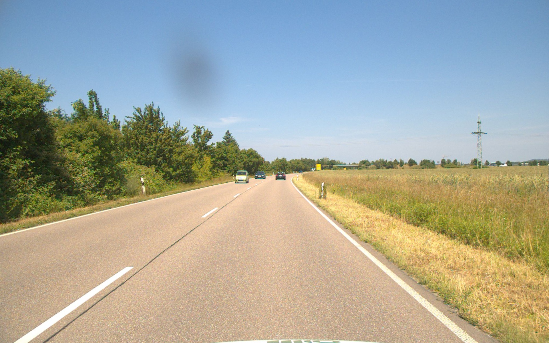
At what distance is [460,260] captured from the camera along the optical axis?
8.02m

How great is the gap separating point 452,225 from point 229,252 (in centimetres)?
545

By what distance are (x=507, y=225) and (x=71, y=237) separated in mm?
9199

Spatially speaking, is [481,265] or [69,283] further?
[481,265]

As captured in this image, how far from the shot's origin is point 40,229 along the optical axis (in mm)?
12039

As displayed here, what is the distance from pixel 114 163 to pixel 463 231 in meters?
25.3

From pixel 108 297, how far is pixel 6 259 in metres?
3.62

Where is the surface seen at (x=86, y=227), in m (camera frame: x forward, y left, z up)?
(12.25, 5.11, -1.50)

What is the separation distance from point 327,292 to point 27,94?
648 inches

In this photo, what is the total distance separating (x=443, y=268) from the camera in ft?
22.8

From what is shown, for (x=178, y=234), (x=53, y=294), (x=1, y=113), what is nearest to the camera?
(x=53, y=294)

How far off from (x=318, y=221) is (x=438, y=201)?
144 inches

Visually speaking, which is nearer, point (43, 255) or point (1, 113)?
point (43, 255)

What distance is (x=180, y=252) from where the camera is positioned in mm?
8634

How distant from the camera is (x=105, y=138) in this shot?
27.4 meters

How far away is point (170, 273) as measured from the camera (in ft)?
22.6

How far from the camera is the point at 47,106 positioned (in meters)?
20.4

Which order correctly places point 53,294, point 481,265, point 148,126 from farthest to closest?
point 148,126, point 481,265, point 53,294

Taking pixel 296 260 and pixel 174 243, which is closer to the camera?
pixel 296 260

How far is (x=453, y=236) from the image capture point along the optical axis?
1073cm

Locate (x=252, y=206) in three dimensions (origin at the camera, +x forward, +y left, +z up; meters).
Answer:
(20.32, 1.18, -1.57)

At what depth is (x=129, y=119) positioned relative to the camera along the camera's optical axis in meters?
43.8

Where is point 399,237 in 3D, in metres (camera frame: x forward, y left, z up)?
(10.24, -2.66, -1.46)
